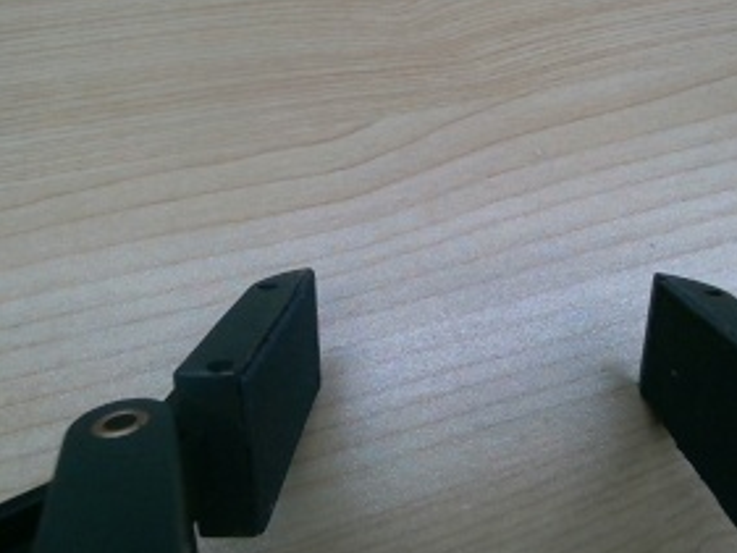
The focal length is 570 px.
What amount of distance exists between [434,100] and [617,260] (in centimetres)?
6.2

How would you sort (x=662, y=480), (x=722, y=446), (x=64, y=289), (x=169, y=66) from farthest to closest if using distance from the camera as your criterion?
1. (x=169, y=66)
2. (x=64, y=289)
3. (x=662, y=480)
4. (x=722, y=446)

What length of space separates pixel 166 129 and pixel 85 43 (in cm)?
4.4

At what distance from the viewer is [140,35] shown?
16.3 centimetres

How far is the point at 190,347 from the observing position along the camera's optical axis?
0.11m

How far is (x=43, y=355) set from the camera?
0.12 metres

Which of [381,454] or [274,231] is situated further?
[274,231]

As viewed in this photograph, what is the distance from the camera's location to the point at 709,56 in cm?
14.7

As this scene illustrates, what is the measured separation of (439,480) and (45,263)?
0.09 metres

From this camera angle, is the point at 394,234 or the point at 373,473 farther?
the point at 394,234

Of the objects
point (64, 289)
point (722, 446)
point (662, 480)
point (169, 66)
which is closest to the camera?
point (722, 446)

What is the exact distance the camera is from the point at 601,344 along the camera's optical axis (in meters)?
0.11

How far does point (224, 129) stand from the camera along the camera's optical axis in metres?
0.14

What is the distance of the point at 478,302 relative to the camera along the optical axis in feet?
0.38

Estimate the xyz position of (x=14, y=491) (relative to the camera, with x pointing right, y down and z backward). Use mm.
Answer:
(-60, 37, -103)

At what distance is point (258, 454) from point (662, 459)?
0.07m

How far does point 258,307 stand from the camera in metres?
0.08

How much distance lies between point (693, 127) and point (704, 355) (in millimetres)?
87

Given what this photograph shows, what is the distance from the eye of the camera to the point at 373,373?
0.358 ft

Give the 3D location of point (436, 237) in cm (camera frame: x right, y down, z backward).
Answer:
(1.5, -0.9, -12.4)

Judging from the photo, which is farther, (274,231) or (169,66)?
(169,66)

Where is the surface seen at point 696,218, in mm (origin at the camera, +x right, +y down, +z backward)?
(74, -13, -121)
